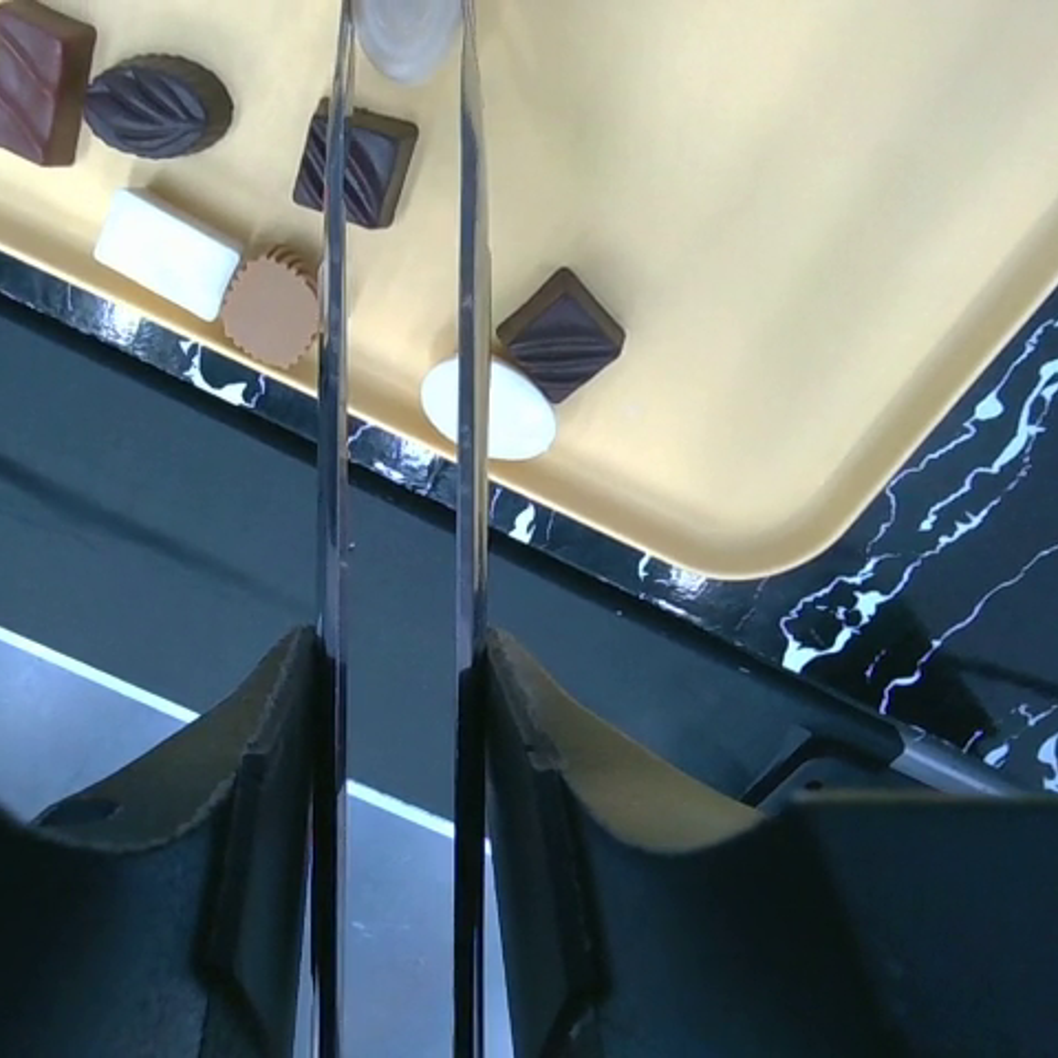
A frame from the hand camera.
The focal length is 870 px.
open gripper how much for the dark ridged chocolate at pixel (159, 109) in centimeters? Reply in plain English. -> The estimated width of the dark ridged chocolate at pixel (159, 109) is 2.4 centimeters.
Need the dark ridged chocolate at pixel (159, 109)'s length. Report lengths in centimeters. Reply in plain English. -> Along its longest axis, the dark ridged chocolate at pixel (159, 109) measures 3.6 centimeters.
